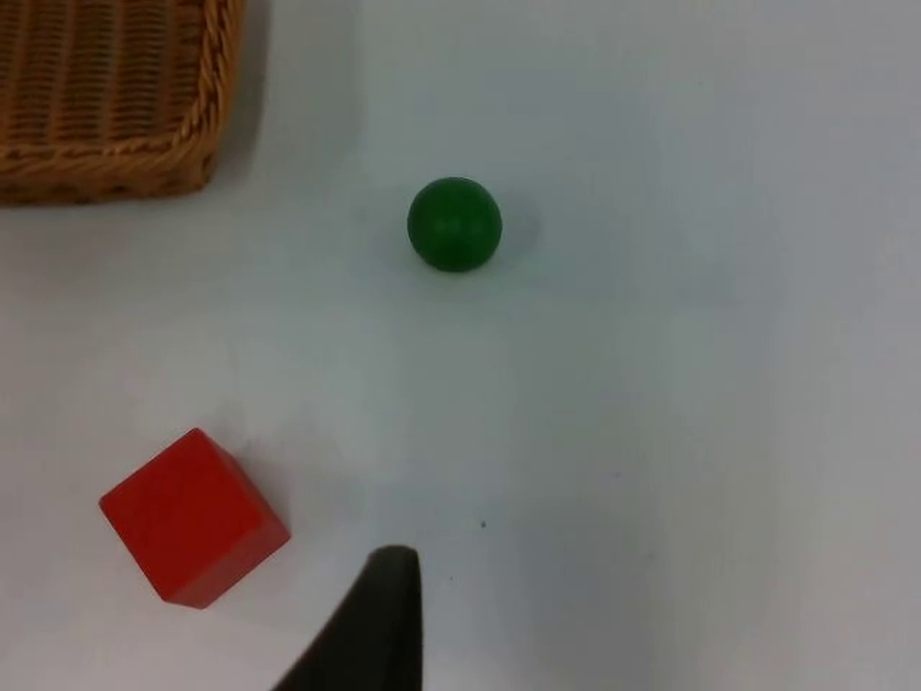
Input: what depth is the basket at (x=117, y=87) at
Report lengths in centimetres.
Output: 43.9
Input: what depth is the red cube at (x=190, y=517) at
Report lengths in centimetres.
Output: 33.8
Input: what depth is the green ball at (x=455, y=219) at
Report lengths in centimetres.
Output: 39.2
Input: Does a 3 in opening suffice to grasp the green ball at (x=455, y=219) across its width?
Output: yes
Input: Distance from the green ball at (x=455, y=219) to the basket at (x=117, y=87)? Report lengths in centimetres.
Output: 18.9
